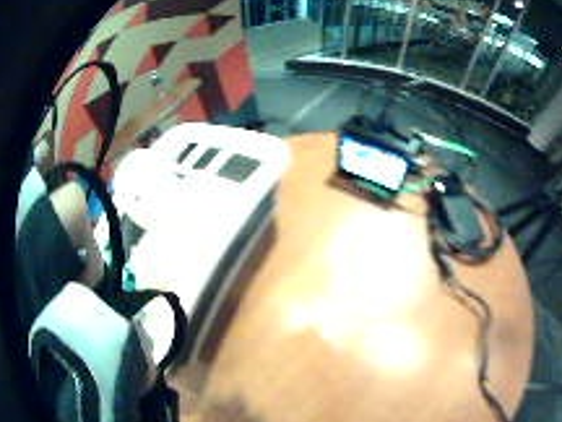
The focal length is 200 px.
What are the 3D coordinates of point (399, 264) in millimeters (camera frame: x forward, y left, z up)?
(248, -173, -77)

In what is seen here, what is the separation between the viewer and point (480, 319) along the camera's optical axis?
6.41 inches

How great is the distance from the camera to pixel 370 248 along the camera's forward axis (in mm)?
273

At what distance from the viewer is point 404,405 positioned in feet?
0.44

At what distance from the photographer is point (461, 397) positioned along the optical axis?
0.11 meters

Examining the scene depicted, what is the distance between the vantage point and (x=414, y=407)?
128 mm

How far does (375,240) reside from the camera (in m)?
0.28

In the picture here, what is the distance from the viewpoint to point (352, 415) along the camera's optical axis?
0.487ft

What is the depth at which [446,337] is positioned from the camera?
0.17 m

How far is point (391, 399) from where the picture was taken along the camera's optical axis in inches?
5.72
